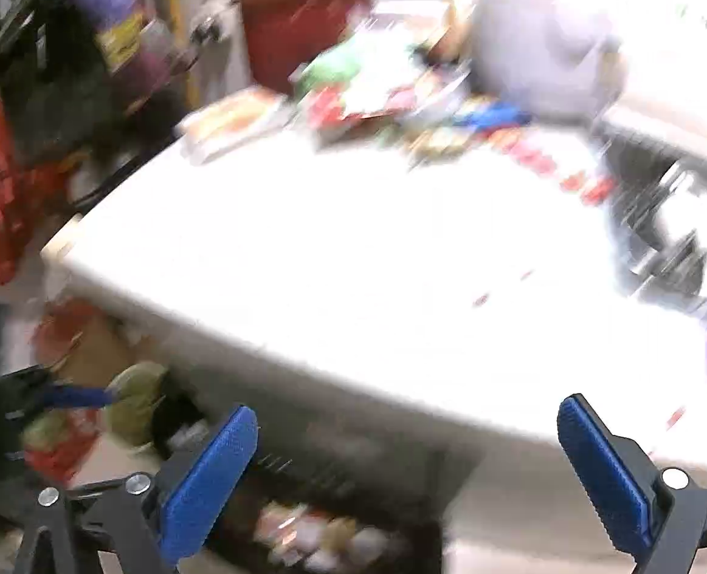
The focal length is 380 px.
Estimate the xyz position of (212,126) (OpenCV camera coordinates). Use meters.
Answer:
(-0.167, -0.182, 0.381)

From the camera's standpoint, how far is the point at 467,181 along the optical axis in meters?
0.313

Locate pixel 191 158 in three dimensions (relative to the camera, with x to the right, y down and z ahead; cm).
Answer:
(-20.8, -16.0, 41.9)

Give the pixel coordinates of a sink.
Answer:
(678, 231)

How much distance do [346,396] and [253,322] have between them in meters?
0.073

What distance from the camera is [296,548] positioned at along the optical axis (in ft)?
2.254

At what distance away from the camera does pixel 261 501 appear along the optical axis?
2.501 feet

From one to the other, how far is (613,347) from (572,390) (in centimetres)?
4.3

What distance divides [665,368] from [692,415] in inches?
1.40

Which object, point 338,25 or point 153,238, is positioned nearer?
point 153,238

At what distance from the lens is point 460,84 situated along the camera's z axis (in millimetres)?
325

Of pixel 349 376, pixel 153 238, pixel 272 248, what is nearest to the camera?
pixel 349 376

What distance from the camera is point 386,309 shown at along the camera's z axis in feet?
0.729

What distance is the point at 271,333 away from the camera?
21.9 cm

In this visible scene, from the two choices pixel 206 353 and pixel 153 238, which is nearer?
pixel 206 353

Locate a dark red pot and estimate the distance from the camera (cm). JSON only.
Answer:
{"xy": [301, 24], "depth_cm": 41.8}

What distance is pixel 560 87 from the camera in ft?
1.120

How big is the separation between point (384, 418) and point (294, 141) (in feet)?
1.074

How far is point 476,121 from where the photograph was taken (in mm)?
351
